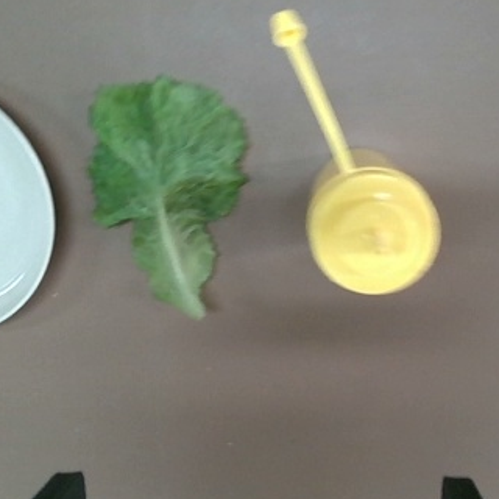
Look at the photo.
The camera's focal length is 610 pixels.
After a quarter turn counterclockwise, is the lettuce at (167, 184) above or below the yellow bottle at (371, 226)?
Below
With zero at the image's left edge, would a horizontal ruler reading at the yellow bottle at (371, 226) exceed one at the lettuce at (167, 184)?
Yes
